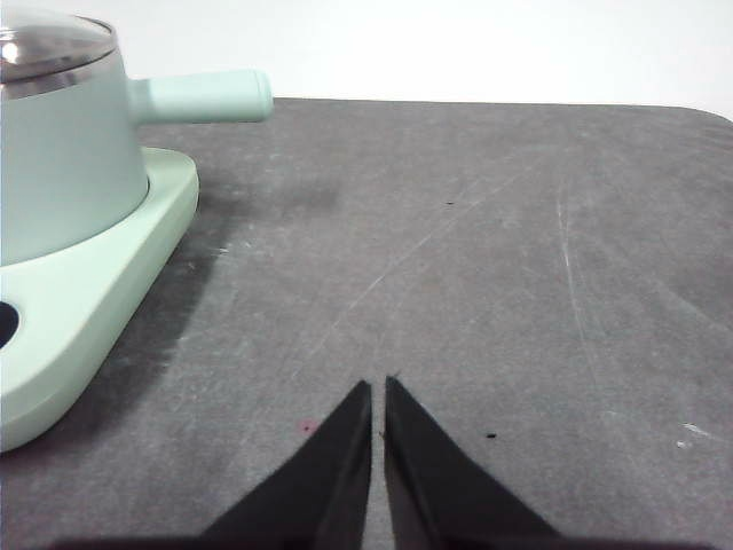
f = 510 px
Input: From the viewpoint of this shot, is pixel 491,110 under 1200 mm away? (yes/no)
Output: yes
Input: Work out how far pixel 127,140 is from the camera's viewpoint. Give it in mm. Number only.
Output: 300
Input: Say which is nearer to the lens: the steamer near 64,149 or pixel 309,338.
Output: steamer near 64,149
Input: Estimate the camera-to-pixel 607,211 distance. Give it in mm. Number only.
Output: 446
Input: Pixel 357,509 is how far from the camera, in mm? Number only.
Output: 98
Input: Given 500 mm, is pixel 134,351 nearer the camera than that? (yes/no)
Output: yes
